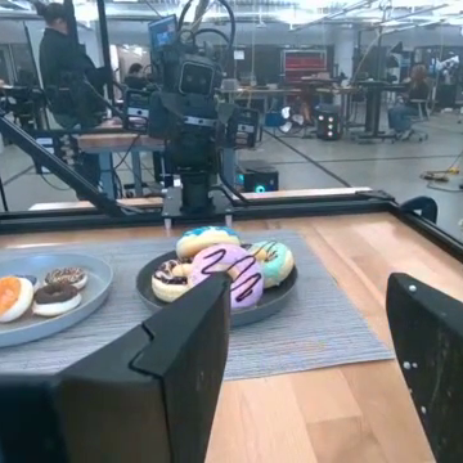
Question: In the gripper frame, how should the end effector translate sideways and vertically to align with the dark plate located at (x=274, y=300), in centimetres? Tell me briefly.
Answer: The gripper should go 0.1 centimetres left and 18.2 centimetres down.

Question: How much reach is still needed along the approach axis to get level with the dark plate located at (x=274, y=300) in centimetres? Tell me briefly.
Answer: Roughly 30.9 centimetres.

